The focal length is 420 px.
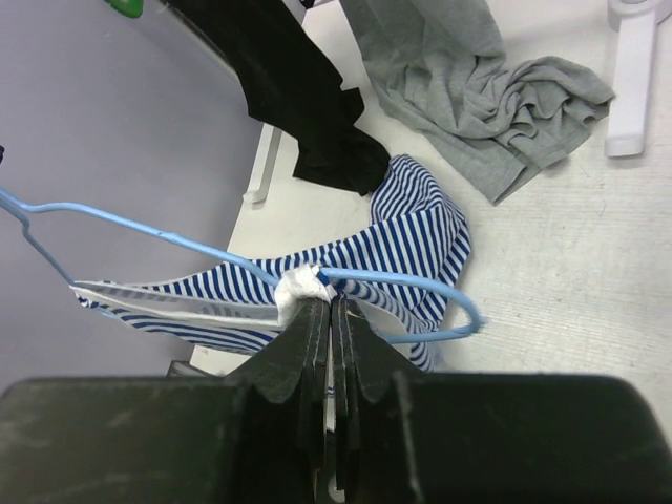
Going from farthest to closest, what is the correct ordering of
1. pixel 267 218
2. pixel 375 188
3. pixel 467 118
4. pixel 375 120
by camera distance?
pixel 267 218, pixel 375 120, pixel 375 188, pixel 467 118

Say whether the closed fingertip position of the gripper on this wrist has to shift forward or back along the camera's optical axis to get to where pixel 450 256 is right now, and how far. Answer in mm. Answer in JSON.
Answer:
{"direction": "forward", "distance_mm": 283}

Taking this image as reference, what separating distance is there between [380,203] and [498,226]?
0.147 metres

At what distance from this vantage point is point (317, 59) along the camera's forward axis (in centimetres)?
54.6

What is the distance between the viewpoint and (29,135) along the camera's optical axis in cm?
50.4

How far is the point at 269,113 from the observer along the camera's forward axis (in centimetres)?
49.4

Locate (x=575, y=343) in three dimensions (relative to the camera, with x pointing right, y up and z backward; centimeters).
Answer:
(22.1, -8.5, -37.4)

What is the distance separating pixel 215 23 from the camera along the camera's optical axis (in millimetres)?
403

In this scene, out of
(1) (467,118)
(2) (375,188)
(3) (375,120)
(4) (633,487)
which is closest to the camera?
(4) (633,487)

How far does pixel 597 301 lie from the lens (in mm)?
375

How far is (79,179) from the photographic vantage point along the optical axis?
0.552m

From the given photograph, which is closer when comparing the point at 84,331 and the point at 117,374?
the point at 84,331

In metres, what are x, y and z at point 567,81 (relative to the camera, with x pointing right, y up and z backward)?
(0.243, 0.176, -0.426)

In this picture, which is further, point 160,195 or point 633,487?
point 160,195

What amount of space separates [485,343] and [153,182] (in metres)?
0.522

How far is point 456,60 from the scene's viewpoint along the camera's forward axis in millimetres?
503

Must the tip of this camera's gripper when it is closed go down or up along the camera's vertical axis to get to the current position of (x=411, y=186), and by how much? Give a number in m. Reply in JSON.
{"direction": "up", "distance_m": 0.097}

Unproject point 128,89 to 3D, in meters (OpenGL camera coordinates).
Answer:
(-0.296, 0.232, -0.592)

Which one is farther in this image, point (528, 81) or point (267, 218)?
point (267, 218)

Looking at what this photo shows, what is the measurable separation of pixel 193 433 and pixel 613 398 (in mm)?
33

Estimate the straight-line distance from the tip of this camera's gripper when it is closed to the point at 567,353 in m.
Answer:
0.322

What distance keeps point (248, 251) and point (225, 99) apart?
276 mm

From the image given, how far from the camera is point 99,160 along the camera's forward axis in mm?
570

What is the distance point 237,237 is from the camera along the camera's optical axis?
27.81 inches

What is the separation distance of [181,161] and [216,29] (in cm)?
30.3

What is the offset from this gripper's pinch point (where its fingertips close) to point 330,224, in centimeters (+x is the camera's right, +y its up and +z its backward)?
(-0.2, 5.7, -44.6)

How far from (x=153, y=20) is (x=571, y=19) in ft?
1.866
